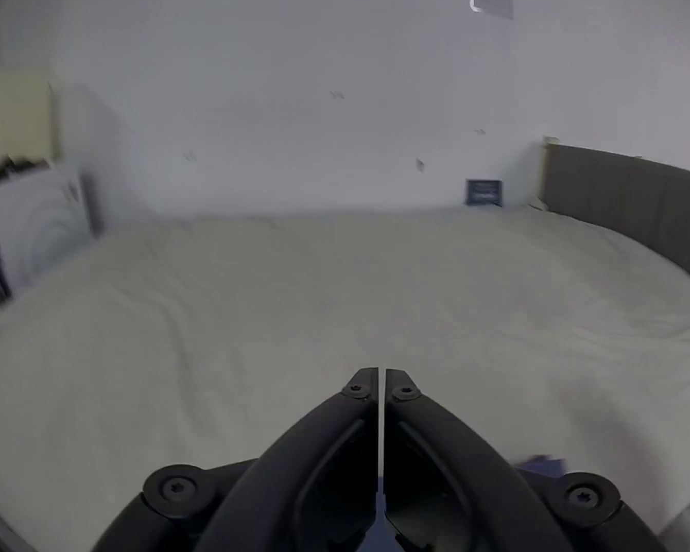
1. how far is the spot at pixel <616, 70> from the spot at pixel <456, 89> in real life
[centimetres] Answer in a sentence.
The distance is about 105.3 centimeters.
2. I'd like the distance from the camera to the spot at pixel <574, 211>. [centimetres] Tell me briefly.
Looks like 85.8 centimeters.
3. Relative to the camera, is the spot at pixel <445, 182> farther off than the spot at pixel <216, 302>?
yes
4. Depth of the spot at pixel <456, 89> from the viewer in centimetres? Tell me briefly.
Maybe 96.2 centimeters.
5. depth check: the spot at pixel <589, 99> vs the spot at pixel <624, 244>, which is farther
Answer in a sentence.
The spot at pixel <589, 99> is further.
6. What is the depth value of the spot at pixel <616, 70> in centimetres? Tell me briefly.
Looks like 81.1 centimeters.
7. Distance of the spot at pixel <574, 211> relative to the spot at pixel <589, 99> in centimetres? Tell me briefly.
~72.3 centimeters
